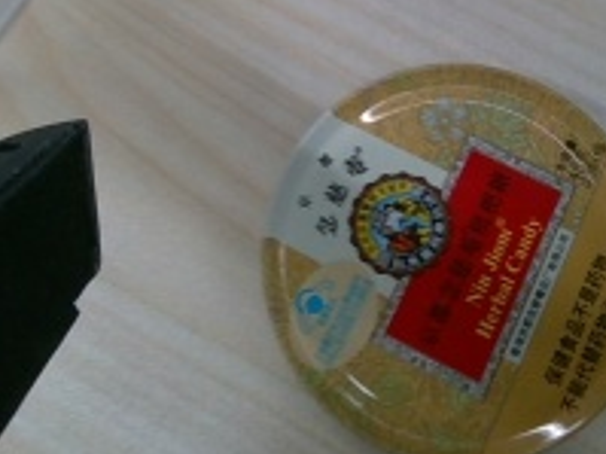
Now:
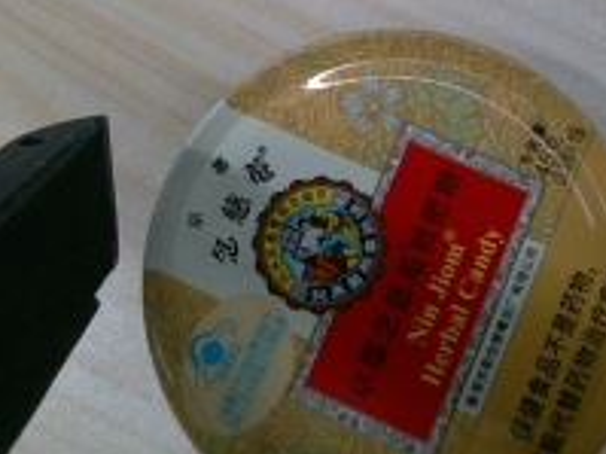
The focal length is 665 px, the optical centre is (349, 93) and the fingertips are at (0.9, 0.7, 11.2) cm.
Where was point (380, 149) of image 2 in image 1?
[448, 153]
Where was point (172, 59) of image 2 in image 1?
[273, 82]
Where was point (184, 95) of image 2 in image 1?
[282, 111]
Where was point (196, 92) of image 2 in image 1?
[292, 109]
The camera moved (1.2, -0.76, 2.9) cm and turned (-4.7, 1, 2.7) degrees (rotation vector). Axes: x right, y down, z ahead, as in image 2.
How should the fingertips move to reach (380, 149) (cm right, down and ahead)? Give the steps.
Same point in image 1: (448, 153)
Lens distortion: small
With the camera's turn undone = (448, 153) rotated by (4.7, -1, -2.7) degrees = (437, 94)
Parallax in x = 437 - 380 = 57 px
Pixels from centre = 437 - 349 = 88 px
Depth = (focal length * move right - pixels from centre * move ahead) / parallax = (665 * 1.2 - 88 * 2.9) / 57 = (798 - 255.2) / 57 = 542.8 / 57 = 9.5 cm
Right of the camera = (x - centre x) * depth / focal length = (380 - 349) * 9.5 / 665 = 0.4 cm
Down from the camera = (y - centre y) * depth / focal length = (149 - 93) * 9.5 / 665 = 0.8 cm
From the fingertips = (right, down, depth) - fingertips = (0.4, 0.8, 9.5) - (0.9, 0.7, 11.2) = (-0.5, 0.1, -1.7) cm
Would the fingertips close on that exact spot? yes
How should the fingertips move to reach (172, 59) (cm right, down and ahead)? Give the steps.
Same point in image 1: (273, 82)
Lens distortion: small
With the camera's turn undone = (273, 82) rotated by (4.7, -1, -2.7) degrees = (259, 31)
Parallax in x = 259 - 172 = 87 px
Pixels from centre = 259 - 349 = -90 px
Depth = (focal length * move right - pixels from centre * move ahead) / parallax = (665 * 1.2 - (-90) * 2.9) / 87 = (798 - (-261)) / 87 = 1059 / 87 = 12.2 cm
Right of the camera = (x - centre x) * depth / focal length = (172 - 349) * 12.2 / 665 = -3.2 cm
Down from the camera = (y - centre y) * depth / focal length = (59 - 93) * 12.2 / 665 = -0.6 cm
From the fingertips = (right, down, depth) - fingertips = (-3.2, -0.6, 12.2) - (0.9, 0.7, 11.2) = (-4.1, -1.3, 1.0) cm
Would the fingertips close on that exact spot? maybe
